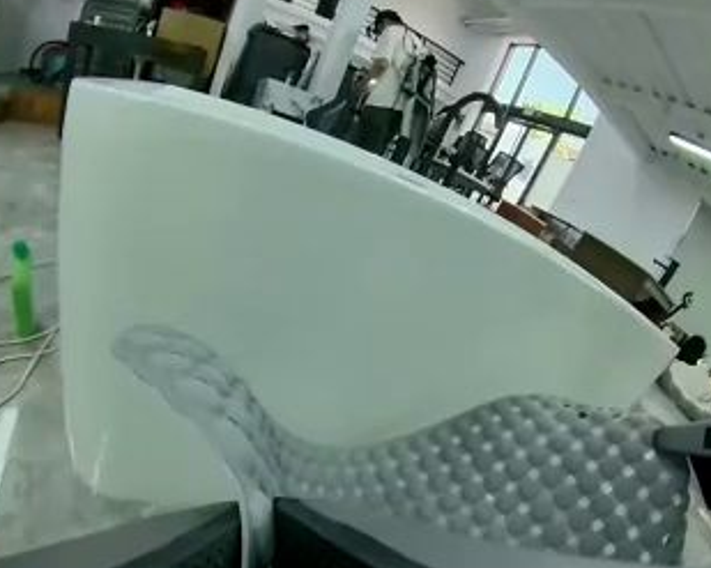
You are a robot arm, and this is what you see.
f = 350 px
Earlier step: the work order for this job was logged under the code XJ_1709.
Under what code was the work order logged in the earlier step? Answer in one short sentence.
The work order was logged under the code XJ_1709.
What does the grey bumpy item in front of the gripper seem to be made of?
Flexible rubber or plastic
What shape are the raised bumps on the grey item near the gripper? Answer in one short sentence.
The bumps are rounded and set out in a regular grid.
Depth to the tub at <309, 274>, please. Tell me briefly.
Maybe 31.2 cm.
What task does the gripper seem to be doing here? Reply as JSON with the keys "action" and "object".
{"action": "handling at the bathtub", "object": "grey textured mat"}
